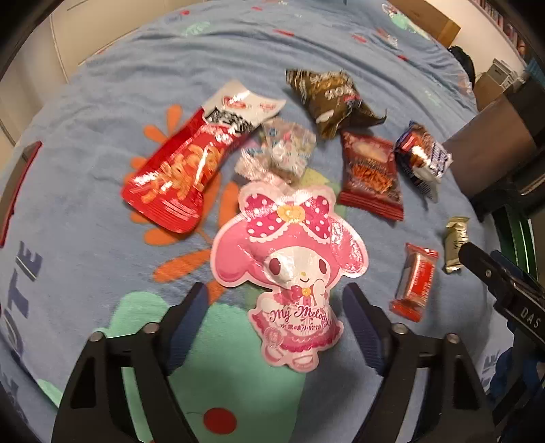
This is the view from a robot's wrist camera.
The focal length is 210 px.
Need the farther of point (x=140, y=260) and point (x=378, y=99) from the camera.
(A) point (x=140, y=260) (B) point (x=378, y=99)

B

Report the depth value at point (x=122, y=268).
(A) 10.5 centimetres (B) 22.7 centimetres (C) 2.3 centimetres (D) 4.9 centimetres

A

Give me the range from the camera to point (x=131, y=263).
(A) 6.0 centimetres (B) 10.8 centimetres

B

Measure the straight-line distance from point (x=401, y=340) to point (x=378, y=99).
(A) 5.3 centimetres (B) 27.2 centimetres (C) 15.7 centimetres (D) 9.1 centimetres

B

is point (x=151, y=149) further away than 20 centimetres from cam
(A) No (B) Yes

A

dist point (x=151, y=149) to point (x=122, y=268)?
(A) 1.2 centimetres (B) 9.1 centimetres (C) 2.4 centimetres (D) 4.6 centimetres

B

Straight-line distance, point (x=131, y=263) to point (x=140, y=260) in centimeters?

0.7 centimetres

